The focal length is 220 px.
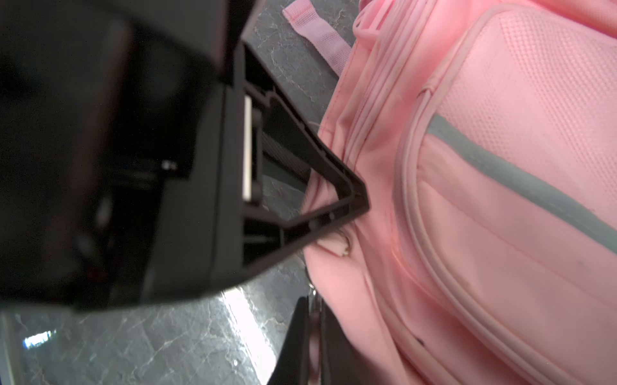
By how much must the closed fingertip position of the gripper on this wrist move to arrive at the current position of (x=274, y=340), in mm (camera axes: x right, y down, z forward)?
(-22, 35, 36)

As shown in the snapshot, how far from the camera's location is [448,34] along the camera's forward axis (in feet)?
0.380

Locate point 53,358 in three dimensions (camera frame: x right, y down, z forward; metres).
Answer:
(-0.163, 0.100, 0.138)

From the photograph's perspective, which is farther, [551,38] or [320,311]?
[551,38]

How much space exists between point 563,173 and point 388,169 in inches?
2.96

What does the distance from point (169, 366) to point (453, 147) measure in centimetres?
19.7

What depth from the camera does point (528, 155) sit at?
10.0cm

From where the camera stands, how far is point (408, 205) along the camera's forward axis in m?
0.100

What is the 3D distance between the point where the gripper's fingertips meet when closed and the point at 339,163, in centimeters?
6.4

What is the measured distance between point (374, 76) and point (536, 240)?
0.342ft

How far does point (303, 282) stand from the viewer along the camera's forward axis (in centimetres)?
13.8

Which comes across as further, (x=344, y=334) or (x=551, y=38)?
(x=551, y=38)

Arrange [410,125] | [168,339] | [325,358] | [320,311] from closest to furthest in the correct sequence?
[325,358], [320,311], [410,125], [168,339]

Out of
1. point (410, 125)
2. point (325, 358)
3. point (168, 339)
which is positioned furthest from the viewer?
point (168, 339)

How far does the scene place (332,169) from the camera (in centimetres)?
9.8

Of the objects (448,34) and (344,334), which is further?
(448,34)

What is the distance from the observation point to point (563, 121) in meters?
0.106

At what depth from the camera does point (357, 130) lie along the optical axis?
12.2 cm

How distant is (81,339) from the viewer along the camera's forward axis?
14.0 cm

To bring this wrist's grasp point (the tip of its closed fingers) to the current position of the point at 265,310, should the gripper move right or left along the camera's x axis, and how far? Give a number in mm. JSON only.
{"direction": "left", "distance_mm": 28}

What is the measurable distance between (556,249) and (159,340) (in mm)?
213

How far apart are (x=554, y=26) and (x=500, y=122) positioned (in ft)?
0.219

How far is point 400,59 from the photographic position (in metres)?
0.114

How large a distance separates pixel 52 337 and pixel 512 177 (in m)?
0.279

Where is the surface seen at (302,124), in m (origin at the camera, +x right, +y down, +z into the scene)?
(-0.003, -0.025, 0.089)

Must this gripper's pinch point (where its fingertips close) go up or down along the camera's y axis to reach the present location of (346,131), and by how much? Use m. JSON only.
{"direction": "up", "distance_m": 0.083}

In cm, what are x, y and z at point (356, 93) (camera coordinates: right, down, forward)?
(2.8, -5.4, 13.0)
